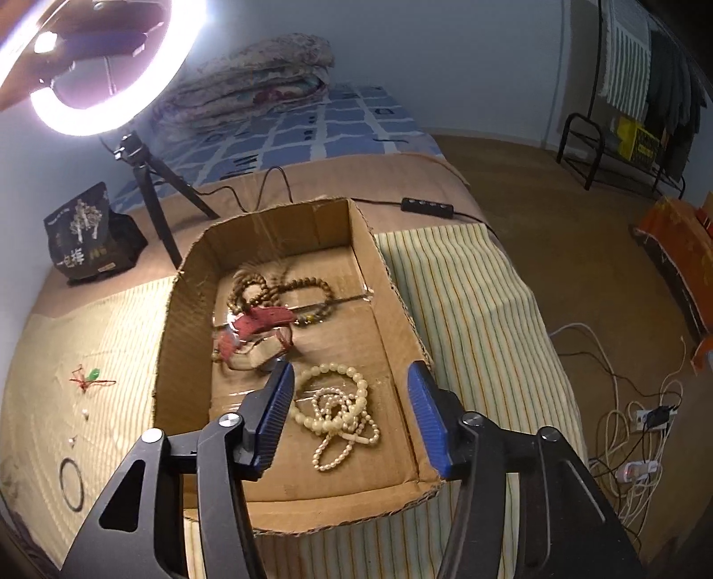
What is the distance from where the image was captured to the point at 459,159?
114.8 centimetres

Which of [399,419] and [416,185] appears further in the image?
[416,185]

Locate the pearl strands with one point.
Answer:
(339, 413)

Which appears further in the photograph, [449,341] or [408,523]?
[449,341]

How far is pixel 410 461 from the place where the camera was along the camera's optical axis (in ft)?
0.532

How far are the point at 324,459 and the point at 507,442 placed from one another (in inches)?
5.46

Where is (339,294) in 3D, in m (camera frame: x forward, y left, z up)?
(0.258, 0.011, 0.002)

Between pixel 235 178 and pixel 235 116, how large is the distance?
25.23 inches

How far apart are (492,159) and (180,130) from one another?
1.486 m

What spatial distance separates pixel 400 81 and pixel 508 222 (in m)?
0.989

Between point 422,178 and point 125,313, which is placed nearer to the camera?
point 125,313

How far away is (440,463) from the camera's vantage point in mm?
66

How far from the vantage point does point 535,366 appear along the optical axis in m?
0.201

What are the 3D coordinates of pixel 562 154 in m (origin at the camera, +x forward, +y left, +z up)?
(1.153, -1.317, 0.882)

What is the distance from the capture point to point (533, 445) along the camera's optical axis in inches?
2.50

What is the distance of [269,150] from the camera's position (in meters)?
0.583

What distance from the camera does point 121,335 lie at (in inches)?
10.00

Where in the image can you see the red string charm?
(86, 383)

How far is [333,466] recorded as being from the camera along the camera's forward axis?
0.163m
